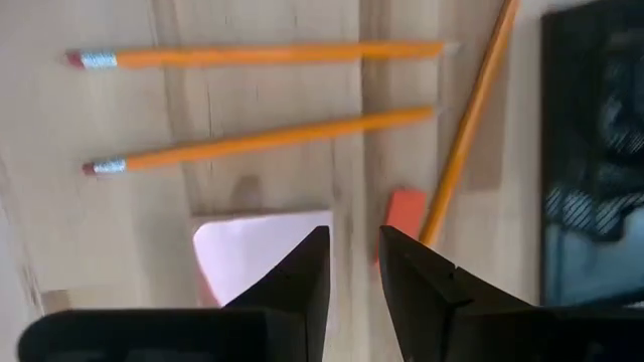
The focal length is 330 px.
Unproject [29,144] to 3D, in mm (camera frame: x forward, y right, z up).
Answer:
(152, -140, 17)

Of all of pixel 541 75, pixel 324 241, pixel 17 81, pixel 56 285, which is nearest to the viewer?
pixel 324 241

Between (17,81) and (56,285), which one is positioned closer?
(17,81)

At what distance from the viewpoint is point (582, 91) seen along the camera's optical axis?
192 mm

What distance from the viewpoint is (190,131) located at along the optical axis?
0.538 feet

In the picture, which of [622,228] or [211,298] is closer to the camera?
[211,298]

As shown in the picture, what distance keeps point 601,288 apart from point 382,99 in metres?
0.216

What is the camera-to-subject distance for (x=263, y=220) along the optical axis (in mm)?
178

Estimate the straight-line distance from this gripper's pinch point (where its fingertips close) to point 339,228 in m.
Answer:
0.082

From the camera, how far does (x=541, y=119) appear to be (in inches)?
7.85

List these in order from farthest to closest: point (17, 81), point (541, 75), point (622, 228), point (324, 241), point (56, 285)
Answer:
point (622, 228), point (541, 75), point (56, 285), point (17, 81), point (324, 241)

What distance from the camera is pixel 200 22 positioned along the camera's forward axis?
6.06 inches

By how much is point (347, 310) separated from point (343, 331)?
0.015m

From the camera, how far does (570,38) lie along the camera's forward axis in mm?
182

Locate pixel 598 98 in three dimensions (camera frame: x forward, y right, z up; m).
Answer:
(0.195, 0.163, 0.050)

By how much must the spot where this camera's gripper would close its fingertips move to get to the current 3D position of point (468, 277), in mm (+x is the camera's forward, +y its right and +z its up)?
(-40, 19, -2)

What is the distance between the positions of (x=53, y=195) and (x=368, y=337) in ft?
0.639

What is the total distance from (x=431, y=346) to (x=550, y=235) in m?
0.197

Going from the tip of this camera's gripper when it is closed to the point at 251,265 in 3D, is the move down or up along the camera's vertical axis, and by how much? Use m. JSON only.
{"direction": "down", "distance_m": 0.029}

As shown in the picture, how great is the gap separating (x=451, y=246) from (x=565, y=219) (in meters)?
0.081

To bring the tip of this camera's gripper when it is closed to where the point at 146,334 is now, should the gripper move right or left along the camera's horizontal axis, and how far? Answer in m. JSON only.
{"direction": "left", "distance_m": 0.030}

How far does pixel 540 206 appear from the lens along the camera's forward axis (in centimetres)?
21.2

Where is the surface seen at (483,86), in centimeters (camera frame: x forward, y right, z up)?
(18.4, 8.8, 5.3)

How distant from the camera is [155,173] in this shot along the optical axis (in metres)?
0.165

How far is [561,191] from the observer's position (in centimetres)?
21.0

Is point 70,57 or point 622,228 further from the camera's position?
point 622,228

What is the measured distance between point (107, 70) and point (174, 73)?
0.030 meters
